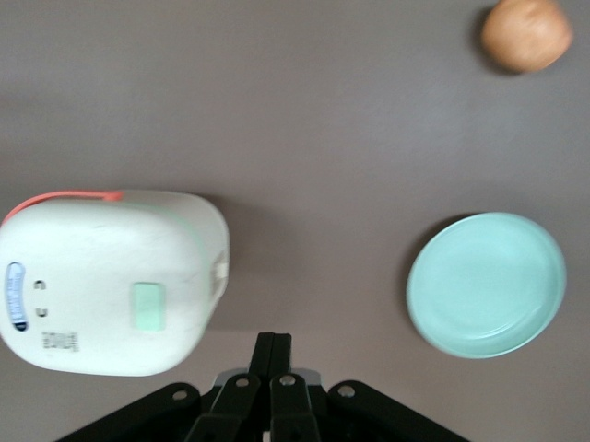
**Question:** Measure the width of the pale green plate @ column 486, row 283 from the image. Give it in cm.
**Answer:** about 20.6 centimeters

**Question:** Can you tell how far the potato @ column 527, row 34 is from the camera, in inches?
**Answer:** about 14.7 inches

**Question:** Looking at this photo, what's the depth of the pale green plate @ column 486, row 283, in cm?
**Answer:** about 47.8 centimeters

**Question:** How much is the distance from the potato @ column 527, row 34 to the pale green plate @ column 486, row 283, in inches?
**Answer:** about 11.9 inches

